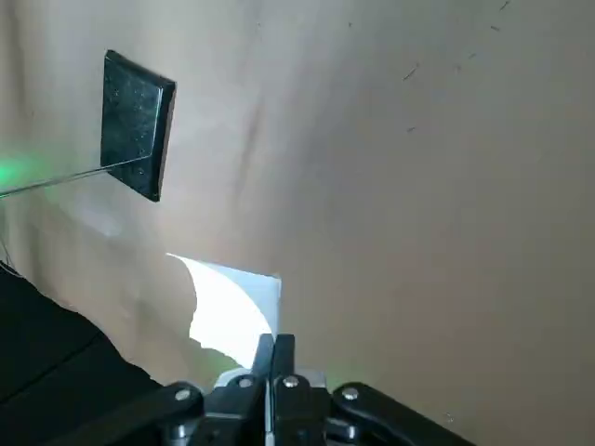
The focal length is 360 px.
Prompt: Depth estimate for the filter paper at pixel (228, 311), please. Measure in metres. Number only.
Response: 0.181

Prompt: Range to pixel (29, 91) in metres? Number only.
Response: 0.679

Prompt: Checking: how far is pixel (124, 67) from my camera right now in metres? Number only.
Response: 0.533

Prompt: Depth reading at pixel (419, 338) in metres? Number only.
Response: 0.492

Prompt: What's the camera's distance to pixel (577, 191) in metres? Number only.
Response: 0.354

